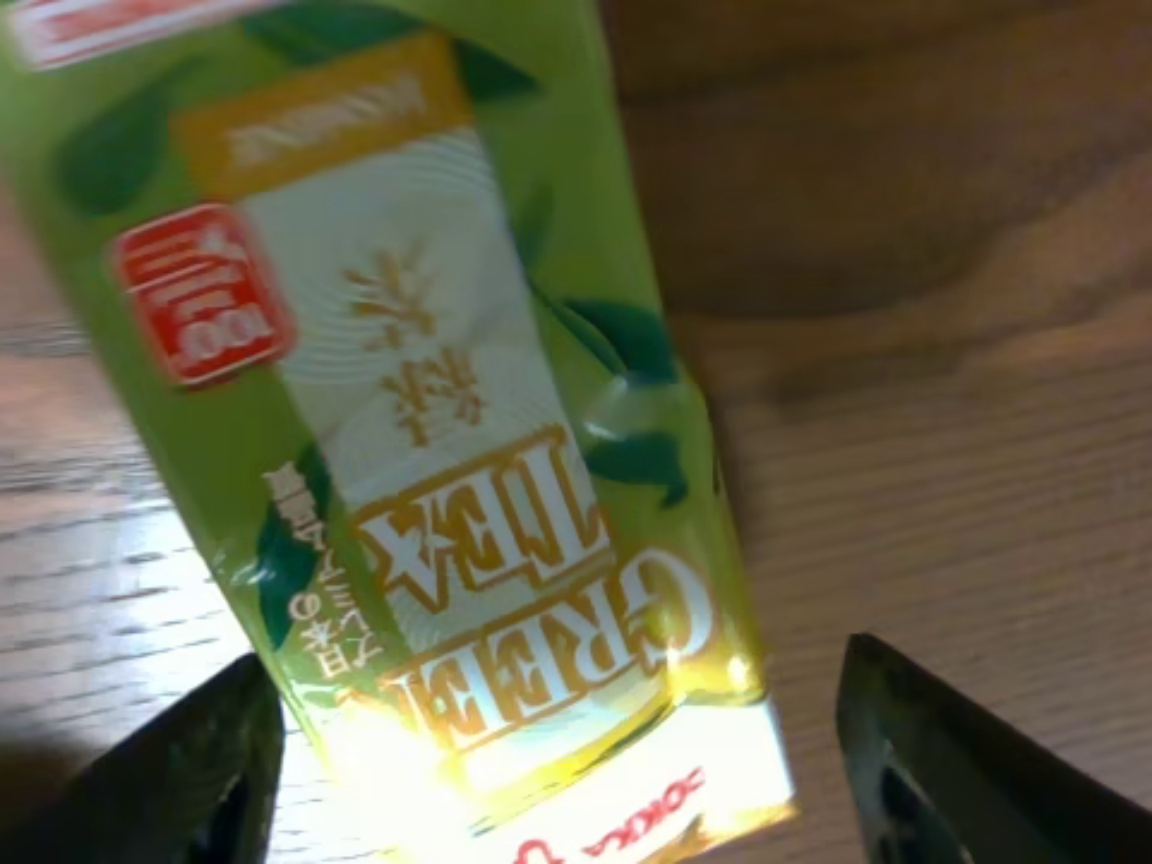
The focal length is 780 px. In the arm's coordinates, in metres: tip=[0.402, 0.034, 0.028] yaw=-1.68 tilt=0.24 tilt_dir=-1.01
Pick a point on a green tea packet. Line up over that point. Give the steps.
Green tea packet: pixel (320, 181)
Going straight down, the gripper lands at: (536, 689)
Error right in the picture ≈ -0.023 m
Error up in the picture ≈ 0.062 m
Picture right, in the arm's axes = (cos(yaw), sin(yaw)) = (cos(-1.68), sin(-1.68)) = (-0.109, -0.994)
Picture up, in the arm's axes = (-sin(yaw), cos(yaw)) = (0.994, -0.109)
Move = error right · picture right + error up · picture up = -0.023 · (-0.109, -0.994) + 0.062 · (0.994, -0.109) = (0.064, 0.016) m
New position = tip + move = (0.402, 0.034) + (0.064, 0.016) = (0.466, 0.050) m
Distance to move = √(0.064² + 0.016²) = 0.066 m
Lined up before moving (within 0.02 m)? 0.066 ≥ 0.02, so no
